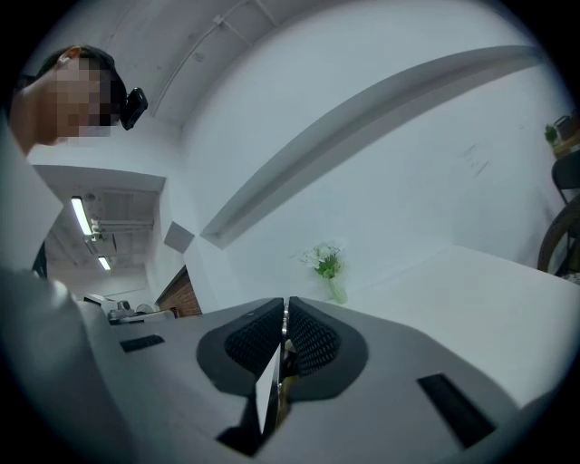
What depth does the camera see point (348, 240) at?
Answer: Approximately 59.6cm.
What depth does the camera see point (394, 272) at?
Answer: Approximately 49.9cm.
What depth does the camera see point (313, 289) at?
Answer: Approximately 69.4cm.
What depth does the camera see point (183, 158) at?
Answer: Approximately 116.4cm.
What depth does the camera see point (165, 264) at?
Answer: Approximately 177.3cm.
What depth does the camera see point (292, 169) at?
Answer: Approximately 71.4cm.
